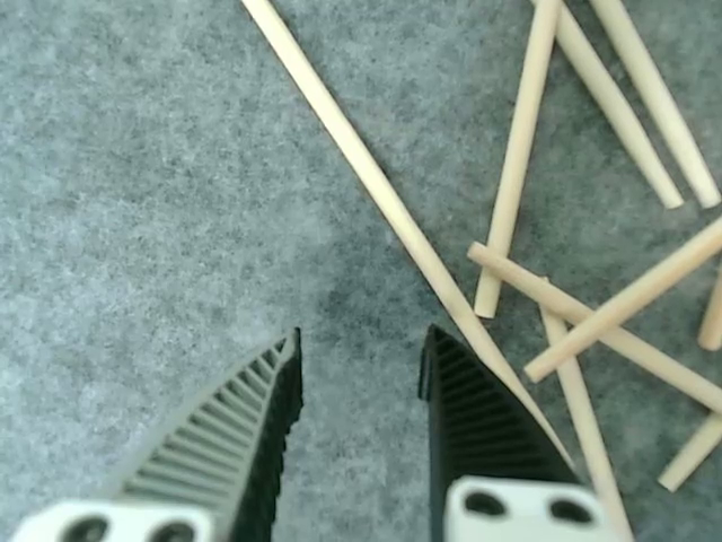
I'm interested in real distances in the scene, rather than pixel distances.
[request] how far the spot at x=712, y=147 from the spot at x=361, y=33
Roughly is fine.
[reply] 10 centimeters
[request] Quick one: depth of the spot at x=661, y=175? Roughly is fine.
[reply] 13 centimeters
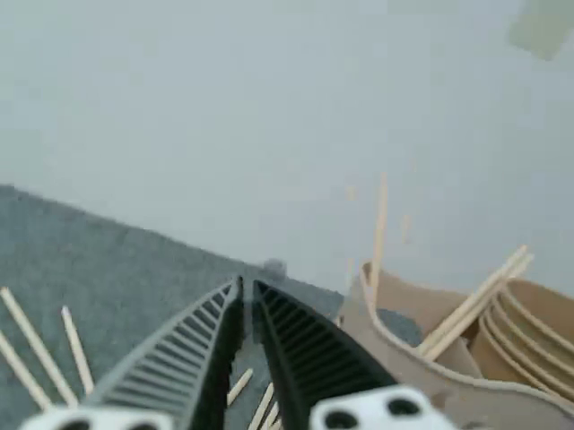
[request] how far the spot at x=537, y=179 from the spot at x=41, y=136
Roughly is fine.
[reply] 57 centimeters
[request] Quick one: depth of the spot at x=73, y=86? Roughly is fine.
[reply] 44 centimeters
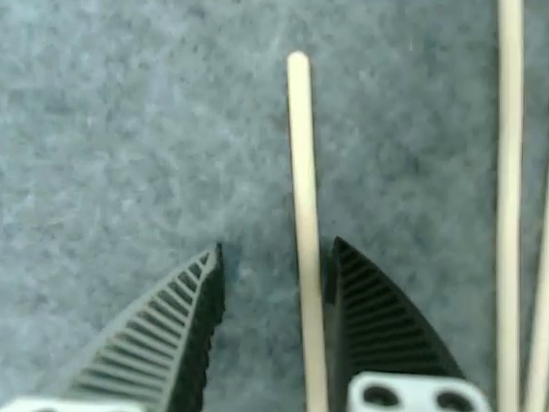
[request] how far the spot at x=404, y=382 from the spot at x=376, y=13
Roughly is fine.
[reply] 9 centimeters
[request] Quick one: depth of the spot at x=162, y=5? Roughly is fine.
[reply] 11 centimeters
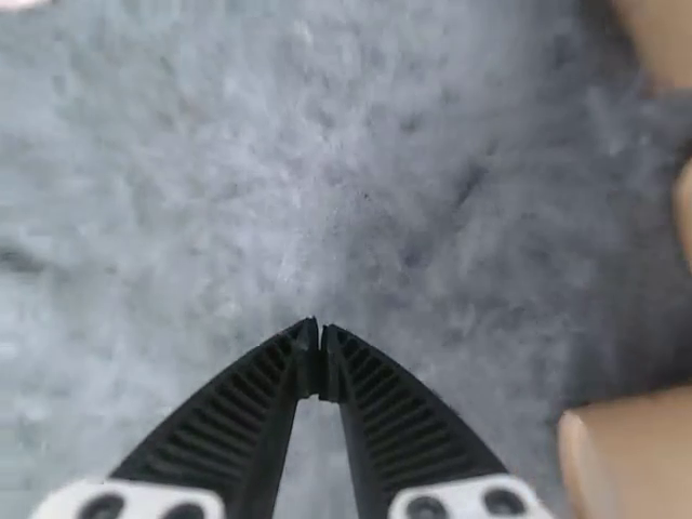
[request] how far the spot at x=122, y=347 from the spot at x=172, y=41
Roughly is fine.
[reply] 9 centimeters
[request] Quick one: depth of the spot at x=384, y=207? Roughly is fine.
[reply] 14 centimeters
